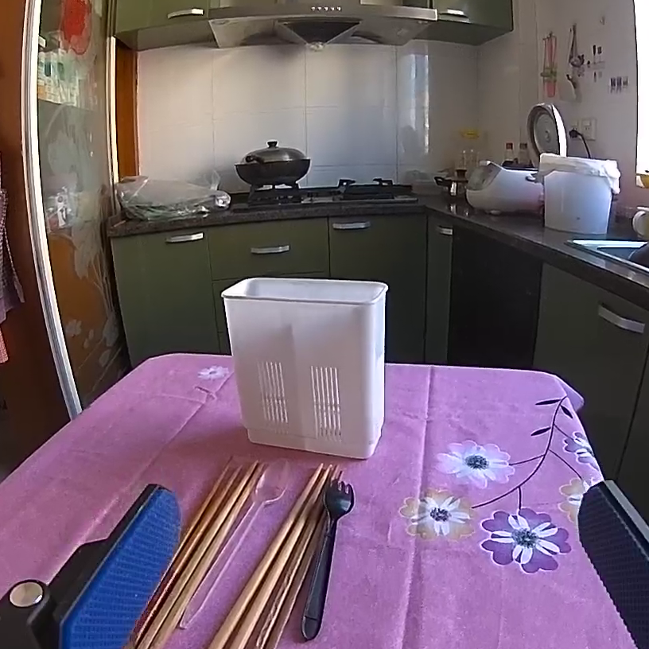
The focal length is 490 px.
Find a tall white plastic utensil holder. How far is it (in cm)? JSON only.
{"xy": [308, 343], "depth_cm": 42.2}
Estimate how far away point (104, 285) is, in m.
1.702
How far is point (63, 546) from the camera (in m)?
0.332
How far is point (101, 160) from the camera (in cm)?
164.2
